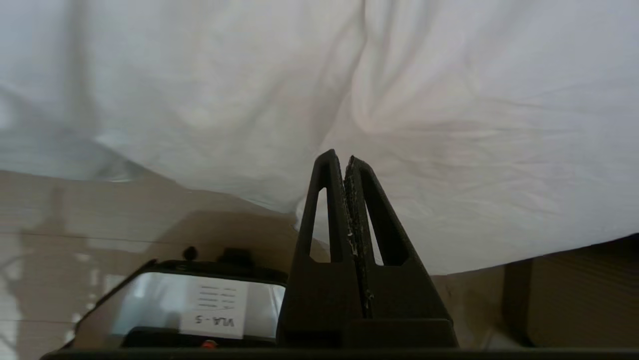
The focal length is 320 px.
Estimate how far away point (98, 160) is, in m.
0.375
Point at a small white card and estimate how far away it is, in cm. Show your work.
Location: (213, 316)
Edge pixels: (188, 304), (245, 310)
Size in pixels = sqrt((245 - 188)^2 + (310 - 304)^2) = 57 px
Real size ≈ 9.3 cm
Distance = focal length * real size / size in pixels = 320 * 9.3 / 57 = 52.2 cm
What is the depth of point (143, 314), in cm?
51.9
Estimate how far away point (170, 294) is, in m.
0.521
